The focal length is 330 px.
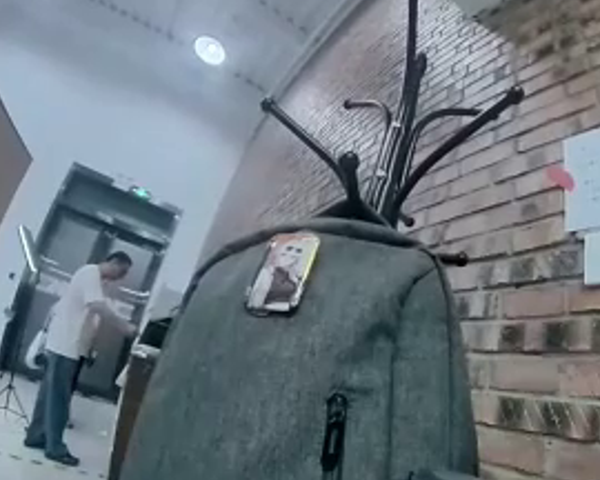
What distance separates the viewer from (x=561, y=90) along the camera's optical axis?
0.572 meters

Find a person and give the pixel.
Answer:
[67,334]

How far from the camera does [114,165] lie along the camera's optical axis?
14.824ft

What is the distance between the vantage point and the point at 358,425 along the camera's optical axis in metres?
0.168

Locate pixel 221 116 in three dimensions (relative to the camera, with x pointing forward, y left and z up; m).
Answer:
(4.972, 1.148, 1.751)

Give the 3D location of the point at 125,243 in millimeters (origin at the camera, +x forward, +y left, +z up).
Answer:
(4471, 2280, 19)

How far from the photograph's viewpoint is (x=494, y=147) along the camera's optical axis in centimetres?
68.3

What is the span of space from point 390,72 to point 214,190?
362.1cm

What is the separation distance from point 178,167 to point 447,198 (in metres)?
4.518

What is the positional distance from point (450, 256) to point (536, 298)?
182 millimetres

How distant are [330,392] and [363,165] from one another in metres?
1.171

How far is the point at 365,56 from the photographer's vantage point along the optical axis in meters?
2.040

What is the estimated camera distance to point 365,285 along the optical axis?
0.739 feet

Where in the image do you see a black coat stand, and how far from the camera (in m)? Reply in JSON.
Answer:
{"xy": [407, 110], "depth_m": 0.481}

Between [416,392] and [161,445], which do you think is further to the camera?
[161,445]

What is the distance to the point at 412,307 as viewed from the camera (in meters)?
0.211

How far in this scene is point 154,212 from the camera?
4.594 meters

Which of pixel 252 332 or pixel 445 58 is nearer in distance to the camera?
pixel 252 332

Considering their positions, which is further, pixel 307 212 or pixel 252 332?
pixel 307 212
